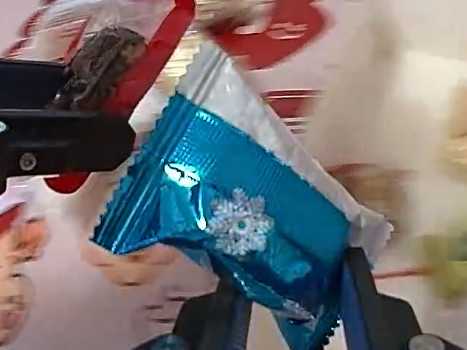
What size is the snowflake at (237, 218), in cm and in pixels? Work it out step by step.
True span ≈ 1.2 cm
Opposite edges: (229, 200), (252, 252)
Apparent span = √((252 - 229)² + (252 - 200)²) = 57 px
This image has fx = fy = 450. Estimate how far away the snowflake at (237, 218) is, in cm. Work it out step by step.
Depth = focal length × true span / apparent span = 450 × 1.2 / 57 = 9.5 cm
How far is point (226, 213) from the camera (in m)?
0.09
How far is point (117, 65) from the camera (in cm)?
13.2
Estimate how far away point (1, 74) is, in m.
0.13
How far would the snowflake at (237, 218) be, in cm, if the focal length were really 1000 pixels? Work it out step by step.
Depth = focal length × true span / apparent span = 1000 × 1.2 / 57 = 21.1 cm
